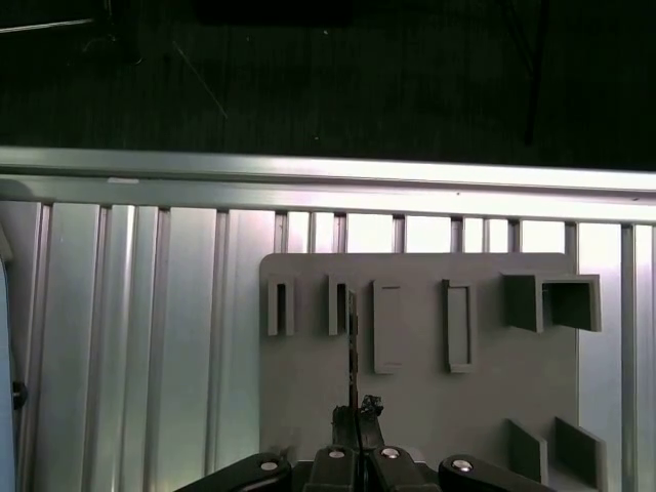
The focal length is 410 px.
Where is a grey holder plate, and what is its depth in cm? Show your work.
Location: (467, 335)
Opposite edges: (260, 372), (576, 372)
Size in the image = 576 - 260 = 316 px
Real size: about 20.8 cm
Distance = focal length * real size / size in the image = 410 * 20.8 / 316 = 27.0 cm
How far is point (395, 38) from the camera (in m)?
1.114
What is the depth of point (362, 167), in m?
0.274
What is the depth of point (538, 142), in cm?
109.8
